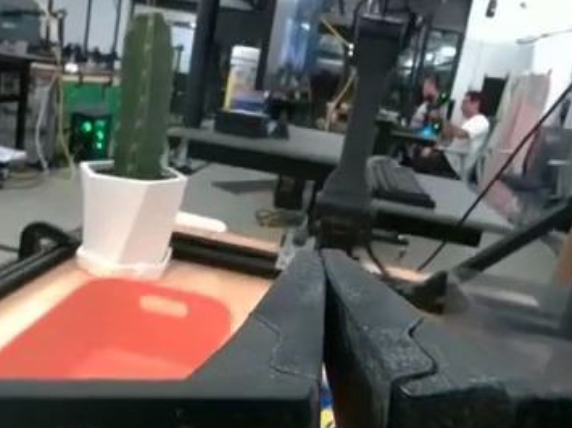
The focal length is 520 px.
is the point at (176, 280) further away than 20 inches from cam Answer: yes
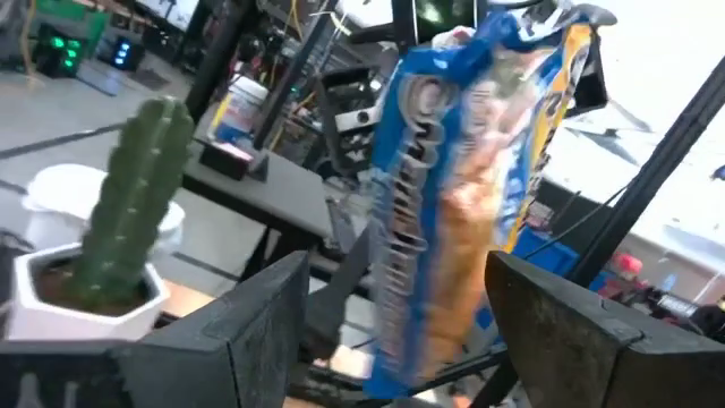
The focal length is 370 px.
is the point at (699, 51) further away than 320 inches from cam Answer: no
